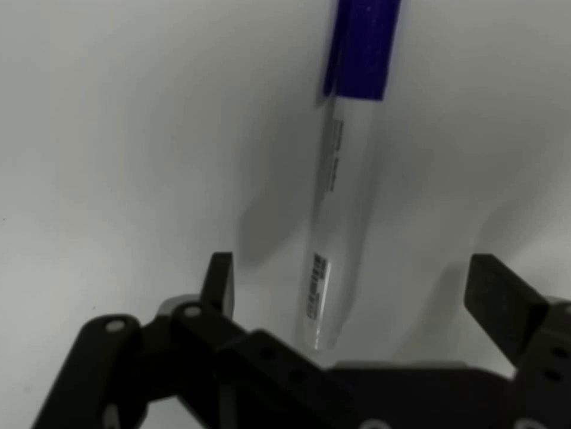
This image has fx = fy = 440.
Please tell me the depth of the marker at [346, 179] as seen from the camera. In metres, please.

~0.148 metres.

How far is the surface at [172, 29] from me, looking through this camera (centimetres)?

~14.5 centimetres.

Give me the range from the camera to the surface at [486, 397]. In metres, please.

~0.088 metres.

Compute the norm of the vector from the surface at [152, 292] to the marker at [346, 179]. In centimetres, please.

~9.0 centimetres.

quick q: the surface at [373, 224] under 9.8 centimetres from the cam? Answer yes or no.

No.

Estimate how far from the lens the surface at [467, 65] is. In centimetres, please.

~15.2 centimetres.

